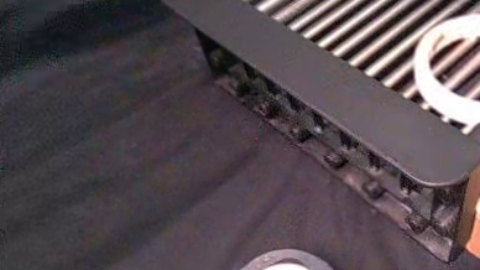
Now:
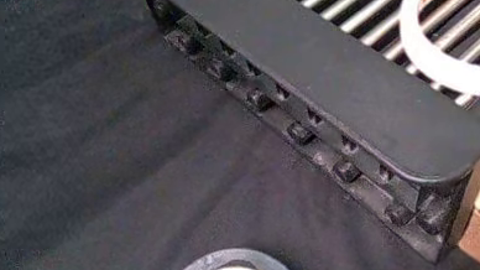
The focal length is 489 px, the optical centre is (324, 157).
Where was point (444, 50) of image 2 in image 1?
[452, 89]
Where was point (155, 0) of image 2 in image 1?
[211, 52]
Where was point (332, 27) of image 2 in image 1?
[357, 72]
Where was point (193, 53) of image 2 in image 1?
[242, 96]
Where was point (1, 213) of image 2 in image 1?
[89, 227]
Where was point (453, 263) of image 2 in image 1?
[462, 262]
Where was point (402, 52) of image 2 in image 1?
[417, 92]
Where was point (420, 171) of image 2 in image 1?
[428, 178]
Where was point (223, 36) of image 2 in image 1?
[279, 82]
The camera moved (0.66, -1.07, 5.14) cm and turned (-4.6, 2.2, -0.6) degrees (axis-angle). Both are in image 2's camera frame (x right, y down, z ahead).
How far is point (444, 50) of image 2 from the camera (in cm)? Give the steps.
In image 1: (452, 89)
Lens distortion: small
With the camera's turn undone = (452, 89) rotated by (4.6, -2.2, 0.6) degrees = (435, 51)
Shift in x = 435 - 444 = -9 px, too small to triangulate
Depth ~ 26.2 cm
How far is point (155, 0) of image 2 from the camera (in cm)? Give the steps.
In image 1: (211, 52)
Lens distortion: small
With the camera's turn undone = (211, 52) rotated by (4.6, -2.2, 0.6) degrees = (190, 8)
Shift in x = 190 - 155 = 35 px
Pixels from centre = 190 - 324 = -134 px
Depth = (focal length * move right - pixels from centre * move ahead) / shift = (489 * 0.66 - (-134) * 5.14) / 35 = (322.74 - (-688.76)) / 35 = 1011.5 / 35 = 28.9 cm
